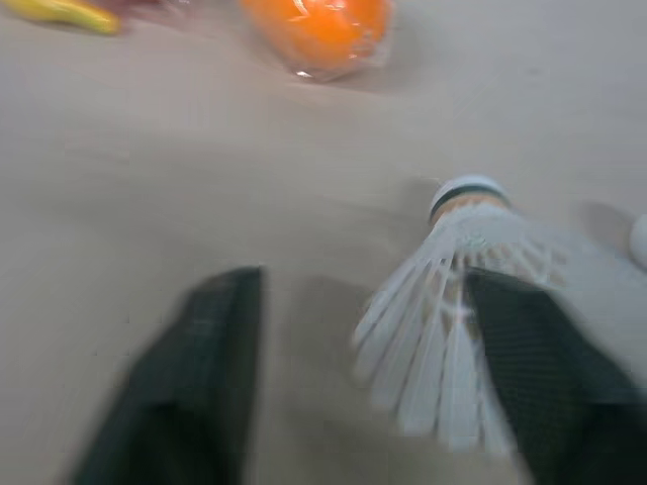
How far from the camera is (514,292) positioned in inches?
3.12

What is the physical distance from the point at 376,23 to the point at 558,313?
159 millimetres

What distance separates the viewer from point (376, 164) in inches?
5.64

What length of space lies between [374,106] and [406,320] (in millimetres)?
98

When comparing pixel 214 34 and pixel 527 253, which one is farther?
pixel 214 34

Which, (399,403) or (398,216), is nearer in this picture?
(399,403)

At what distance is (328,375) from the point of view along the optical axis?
0.283ft

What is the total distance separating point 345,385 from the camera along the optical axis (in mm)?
85

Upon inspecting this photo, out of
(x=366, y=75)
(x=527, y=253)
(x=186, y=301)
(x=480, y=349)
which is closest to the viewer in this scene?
(x=186, y=301)

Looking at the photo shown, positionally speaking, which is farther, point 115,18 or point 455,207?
point 115,18

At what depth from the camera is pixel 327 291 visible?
0.348 feet

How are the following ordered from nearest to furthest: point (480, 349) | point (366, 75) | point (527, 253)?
point (480, 349), point (527, 253), point (366, 75)

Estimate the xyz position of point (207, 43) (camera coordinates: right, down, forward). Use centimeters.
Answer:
(-5.9, -10.0, 19.7)

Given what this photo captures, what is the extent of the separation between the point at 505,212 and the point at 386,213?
0.125ft

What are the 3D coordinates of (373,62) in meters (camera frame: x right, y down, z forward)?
(0.022, -0.086, 0.187)

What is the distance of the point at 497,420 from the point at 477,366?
0.040 ft

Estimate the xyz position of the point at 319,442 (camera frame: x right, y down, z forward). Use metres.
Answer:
(-0.001, 0.036, 0.071)

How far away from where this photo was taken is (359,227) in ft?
0.405

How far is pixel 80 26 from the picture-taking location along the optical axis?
205mm

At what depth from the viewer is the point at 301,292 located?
10.5 cm

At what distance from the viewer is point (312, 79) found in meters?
0.177

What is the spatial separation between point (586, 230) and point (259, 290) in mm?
105

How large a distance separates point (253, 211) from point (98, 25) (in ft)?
0.519
